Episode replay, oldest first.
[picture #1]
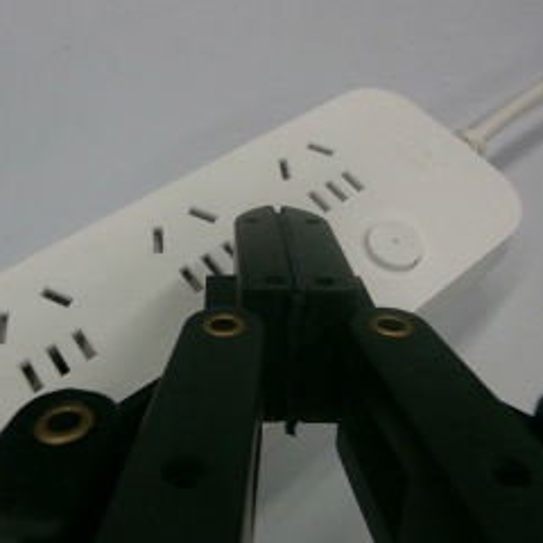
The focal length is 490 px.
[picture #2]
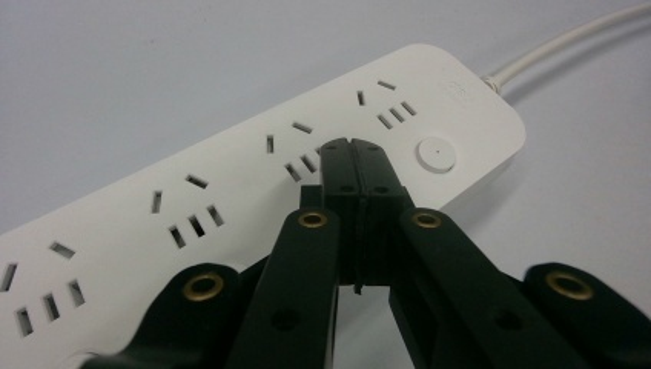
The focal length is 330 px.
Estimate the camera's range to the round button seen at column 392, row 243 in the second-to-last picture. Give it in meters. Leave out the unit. 0.129
